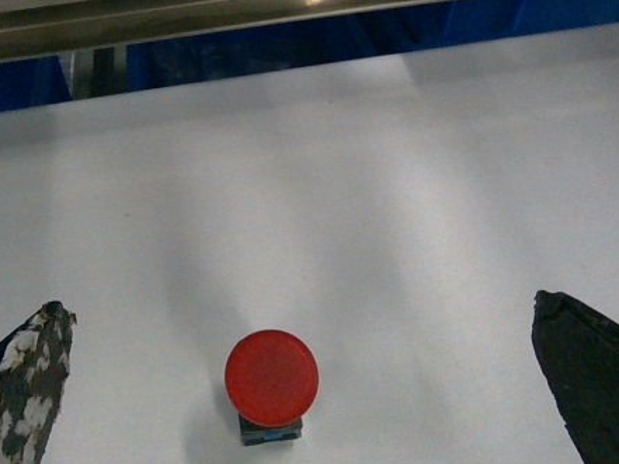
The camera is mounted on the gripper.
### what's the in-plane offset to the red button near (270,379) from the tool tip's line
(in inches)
0.1 inches left and 4.3 inches down

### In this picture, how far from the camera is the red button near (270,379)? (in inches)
8.9 inches

